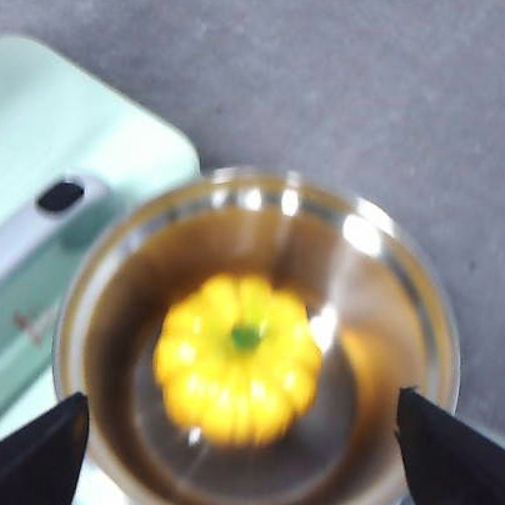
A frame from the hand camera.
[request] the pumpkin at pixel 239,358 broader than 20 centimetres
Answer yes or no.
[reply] no
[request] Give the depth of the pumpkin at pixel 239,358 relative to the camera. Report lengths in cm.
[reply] 25.1 centimetres.
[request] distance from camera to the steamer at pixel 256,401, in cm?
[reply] Around 24.6 centimetres.
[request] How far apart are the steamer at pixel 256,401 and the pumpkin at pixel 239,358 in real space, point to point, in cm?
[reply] It comes to 2.0 centimetres.
